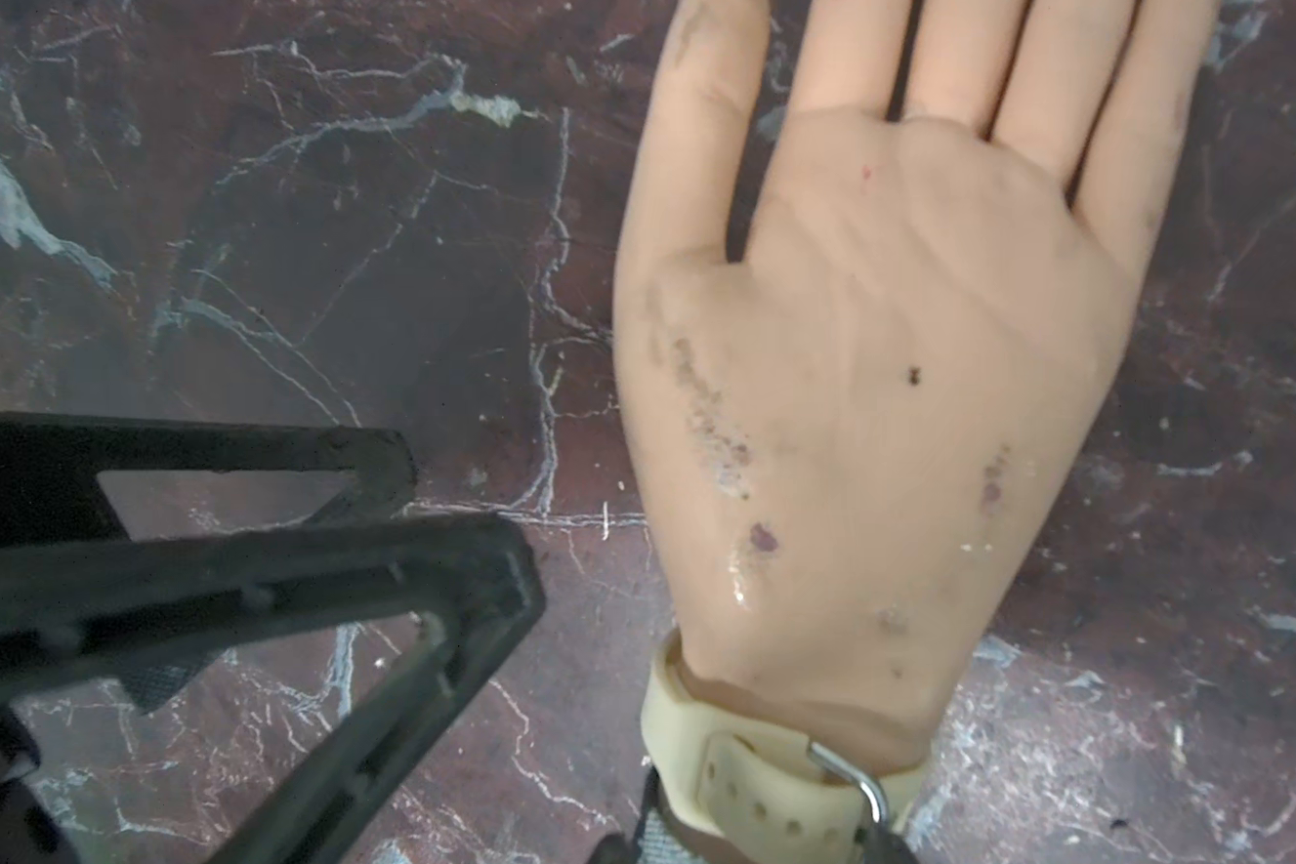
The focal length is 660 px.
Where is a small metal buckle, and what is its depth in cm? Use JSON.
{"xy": [823, 756], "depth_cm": 10.8}
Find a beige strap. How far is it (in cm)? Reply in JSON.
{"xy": [745, 784], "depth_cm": 10.7}
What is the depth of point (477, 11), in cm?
16.1
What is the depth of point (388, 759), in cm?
8.5
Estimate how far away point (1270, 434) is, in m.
0.123
